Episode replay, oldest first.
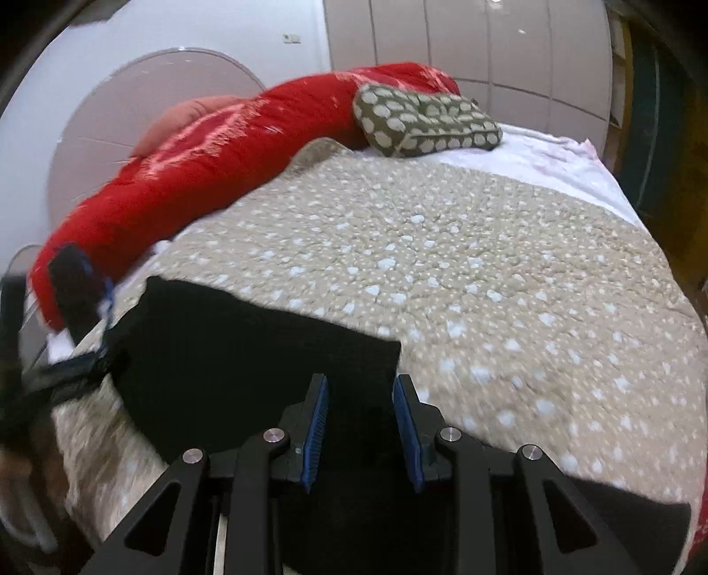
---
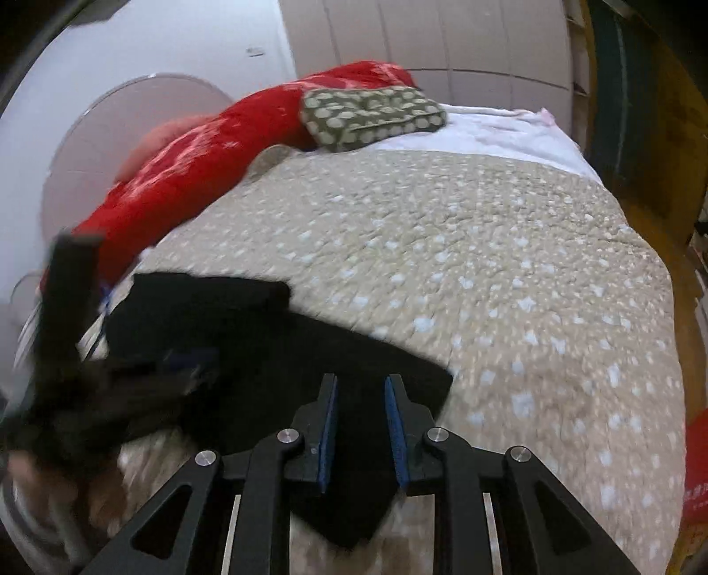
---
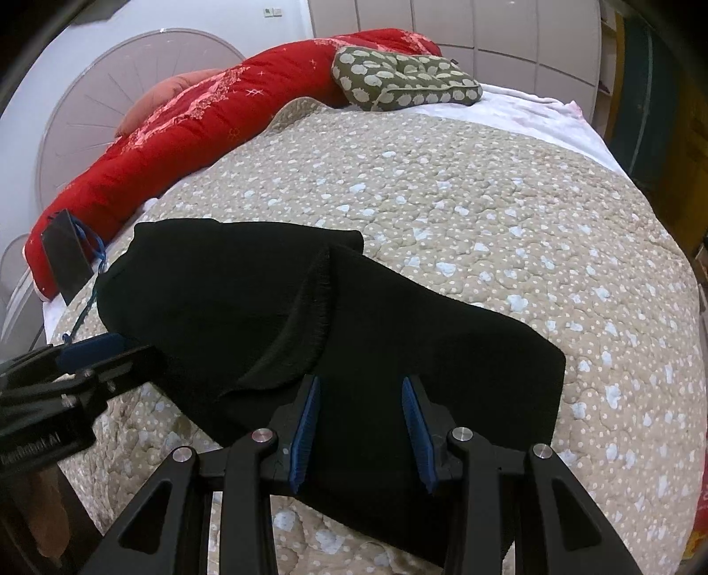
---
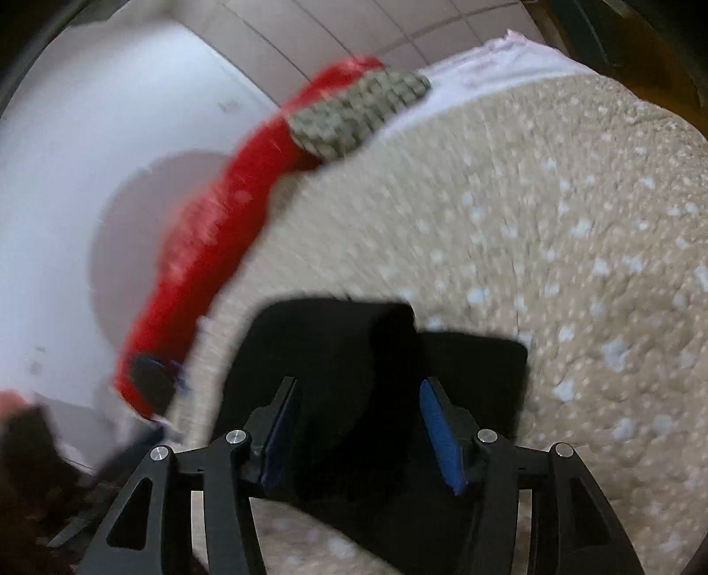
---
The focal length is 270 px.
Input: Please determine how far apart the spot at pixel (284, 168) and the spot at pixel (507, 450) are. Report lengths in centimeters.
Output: 70.9 cm
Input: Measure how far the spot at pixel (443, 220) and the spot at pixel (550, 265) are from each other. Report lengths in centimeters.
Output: 12.0 cm
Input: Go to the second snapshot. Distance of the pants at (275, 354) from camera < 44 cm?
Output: yep
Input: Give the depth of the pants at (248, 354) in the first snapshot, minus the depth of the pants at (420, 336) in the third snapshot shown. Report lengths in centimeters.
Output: 4.3 cm
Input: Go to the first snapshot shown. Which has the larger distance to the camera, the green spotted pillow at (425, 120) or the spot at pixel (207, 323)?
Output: the green spotted pillow at (425, 120)
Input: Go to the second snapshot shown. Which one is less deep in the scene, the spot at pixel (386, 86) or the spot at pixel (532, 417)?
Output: the spot at pixel (532, 417)
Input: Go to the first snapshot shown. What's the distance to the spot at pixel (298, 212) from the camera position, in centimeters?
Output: 38.1 cm
